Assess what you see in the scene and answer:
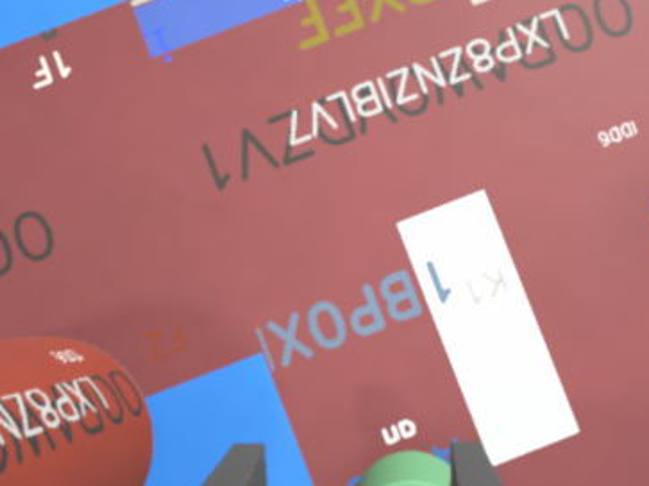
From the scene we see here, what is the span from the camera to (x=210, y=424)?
204 mm

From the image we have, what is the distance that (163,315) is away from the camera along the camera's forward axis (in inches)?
8.25

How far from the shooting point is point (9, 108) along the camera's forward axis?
0.223 metres

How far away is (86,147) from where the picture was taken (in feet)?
0.715

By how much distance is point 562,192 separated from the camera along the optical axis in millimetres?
196

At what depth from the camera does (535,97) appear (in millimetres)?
200
